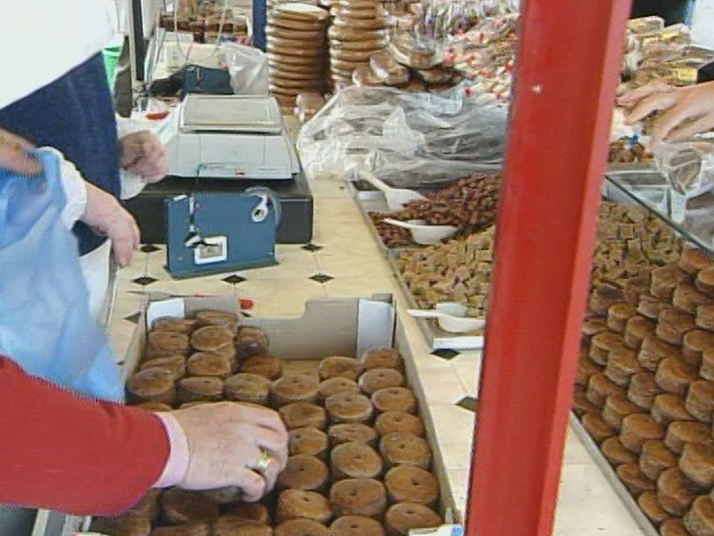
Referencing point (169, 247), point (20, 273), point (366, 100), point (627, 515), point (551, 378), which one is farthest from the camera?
point (366, 100)

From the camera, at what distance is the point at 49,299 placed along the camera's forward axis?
2.94ft

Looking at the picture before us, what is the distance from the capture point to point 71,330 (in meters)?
0.92

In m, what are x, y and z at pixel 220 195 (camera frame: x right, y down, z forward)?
(-0.36, -0.19, 2.35)

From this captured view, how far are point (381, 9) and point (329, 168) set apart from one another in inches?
67.8

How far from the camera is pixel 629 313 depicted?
1.77m

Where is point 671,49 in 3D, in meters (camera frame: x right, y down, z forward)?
(1.14, -0.79, 3.20)

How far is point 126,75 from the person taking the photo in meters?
4.00

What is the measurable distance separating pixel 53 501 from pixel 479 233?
2062 mm

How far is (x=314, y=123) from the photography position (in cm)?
370

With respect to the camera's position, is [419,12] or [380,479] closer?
[380,479]

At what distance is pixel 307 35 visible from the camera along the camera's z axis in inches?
200

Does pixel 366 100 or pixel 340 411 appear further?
pixel 366 100

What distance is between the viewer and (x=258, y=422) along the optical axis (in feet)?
3.41

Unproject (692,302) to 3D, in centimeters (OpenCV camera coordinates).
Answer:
(60, 6, 158)

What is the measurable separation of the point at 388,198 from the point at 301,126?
1426 millimetres

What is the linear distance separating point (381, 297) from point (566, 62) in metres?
1.16

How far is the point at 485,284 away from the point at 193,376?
3.26 ft

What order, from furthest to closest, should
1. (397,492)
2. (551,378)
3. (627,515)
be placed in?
1. (627,515)
2. (397,492)
3. (551,378)

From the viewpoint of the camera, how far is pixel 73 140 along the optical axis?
50.4 inches

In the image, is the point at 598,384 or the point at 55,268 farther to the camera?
the point at 598,384

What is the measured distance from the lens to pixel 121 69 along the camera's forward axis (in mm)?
4064

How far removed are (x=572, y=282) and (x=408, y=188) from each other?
2632mm
